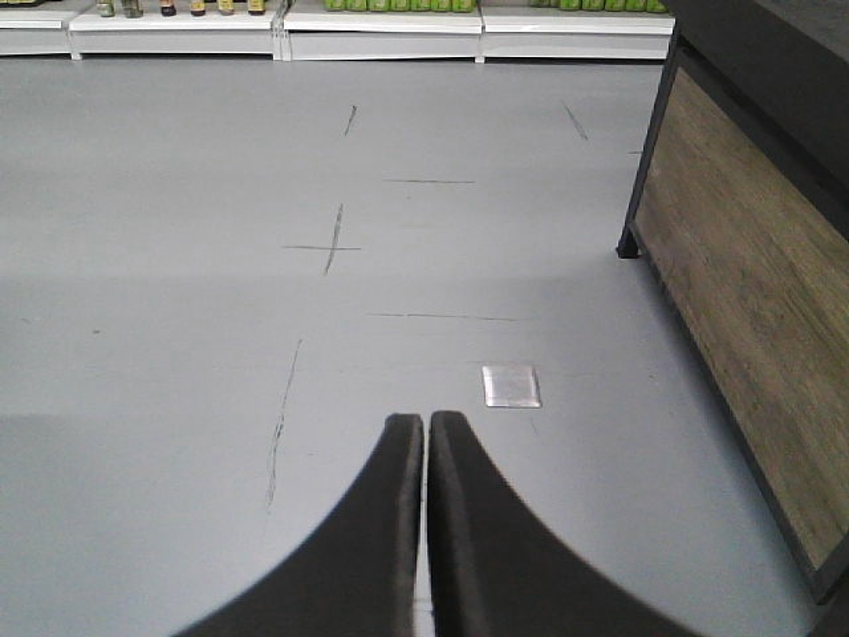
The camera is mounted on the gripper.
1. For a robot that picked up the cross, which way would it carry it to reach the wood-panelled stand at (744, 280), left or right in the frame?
right
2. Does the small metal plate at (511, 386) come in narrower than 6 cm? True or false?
false
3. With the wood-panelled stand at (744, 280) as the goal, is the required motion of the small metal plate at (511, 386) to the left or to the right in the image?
right
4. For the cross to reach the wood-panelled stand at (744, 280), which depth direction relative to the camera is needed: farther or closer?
closer
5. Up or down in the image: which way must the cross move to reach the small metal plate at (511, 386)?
down
